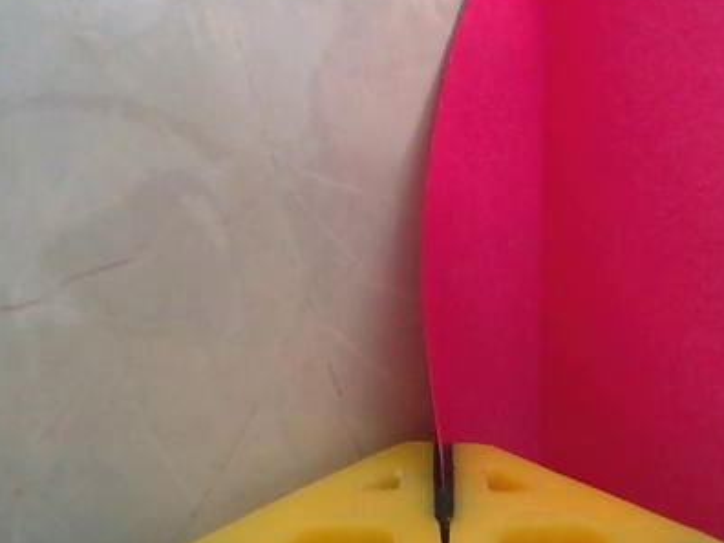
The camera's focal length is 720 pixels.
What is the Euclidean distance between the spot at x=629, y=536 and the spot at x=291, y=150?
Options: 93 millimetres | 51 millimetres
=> 51 millimetres
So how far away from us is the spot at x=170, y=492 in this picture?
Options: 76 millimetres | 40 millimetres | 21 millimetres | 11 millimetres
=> 76 millimetres
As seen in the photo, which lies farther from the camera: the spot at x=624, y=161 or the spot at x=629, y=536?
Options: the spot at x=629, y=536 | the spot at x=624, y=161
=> the spot at x=624, y=161
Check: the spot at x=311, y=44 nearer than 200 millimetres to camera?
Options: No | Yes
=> Yes
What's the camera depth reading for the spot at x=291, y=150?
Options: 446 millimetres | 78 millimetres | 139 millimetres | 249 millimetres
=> 78 millimetres
